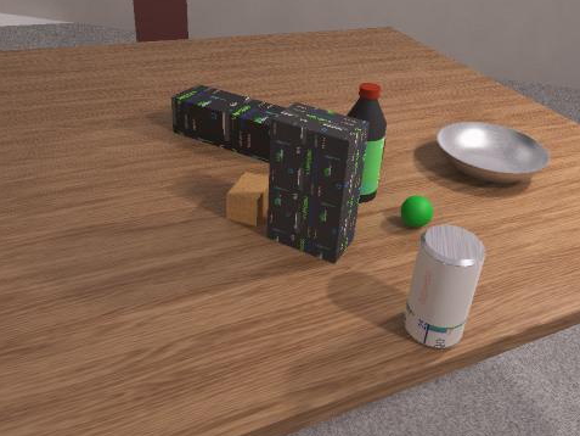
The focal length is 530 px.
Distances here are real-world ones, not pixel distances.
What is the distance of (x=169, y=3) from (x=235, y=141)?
1725 millimetres

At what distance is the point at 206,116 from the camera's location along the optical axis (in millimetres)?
920

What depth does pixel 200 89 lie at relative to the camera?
0.97m

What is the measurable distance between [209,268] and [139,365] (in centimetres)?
15.7

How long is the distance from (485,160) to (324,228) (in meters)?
0.42

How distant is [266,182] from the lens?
771 millimetres

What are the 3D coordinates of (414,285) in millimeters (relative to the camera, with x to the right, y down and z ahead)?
(132, 71, 574)

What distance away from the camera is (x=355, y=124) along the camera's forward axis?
63.0 cm

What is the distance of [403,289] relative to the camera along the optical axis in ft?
2.18

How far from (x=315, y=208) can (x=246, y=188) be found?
13.1 centimetres

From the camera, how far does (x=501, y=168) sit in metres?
0.92

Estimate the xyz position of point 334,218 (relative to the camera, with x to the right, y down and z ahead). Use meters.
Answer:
(0.056, 0.000, 0.660)

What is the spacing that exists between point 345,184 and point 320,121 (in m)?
0.08

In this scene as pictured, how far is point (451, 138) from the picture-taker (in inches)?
37.90

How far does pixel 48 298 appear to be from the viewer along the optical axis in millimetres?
627

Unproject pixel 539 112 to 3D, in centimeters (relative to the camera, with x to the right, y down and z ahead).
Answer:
(55.2, -23.2, 114.6)

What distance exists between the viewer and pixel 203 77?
121.3cm
